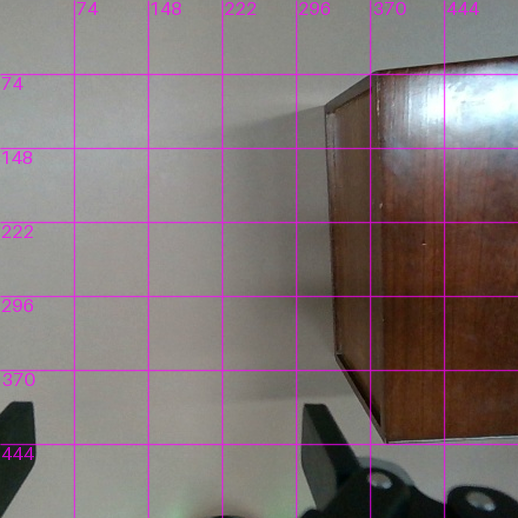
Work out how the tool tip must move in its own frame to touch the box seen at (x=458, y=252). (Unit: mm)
right by 240, up by 44 and forward by 240
